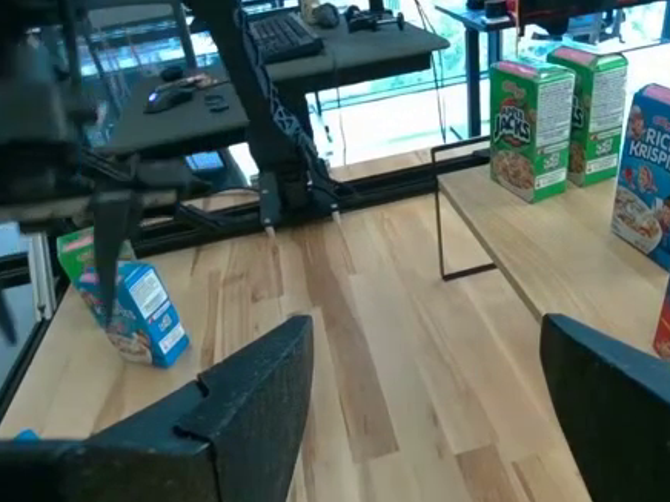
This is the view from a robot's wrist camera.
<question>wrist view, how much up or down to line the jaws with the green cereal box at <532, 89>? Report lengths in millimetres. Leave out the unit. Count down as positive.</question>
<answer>-34</answer>
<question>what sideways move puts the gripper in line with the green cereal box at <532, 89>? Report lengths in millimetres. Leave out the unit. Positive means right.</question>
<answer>+115</answer>
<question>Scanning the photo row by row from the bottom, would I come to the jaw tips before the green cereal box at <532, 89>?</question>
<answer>yes</answer>
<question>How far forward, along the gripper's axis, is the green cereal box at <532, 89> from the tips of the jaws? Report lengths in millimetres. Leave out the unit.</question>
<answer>357</answer>
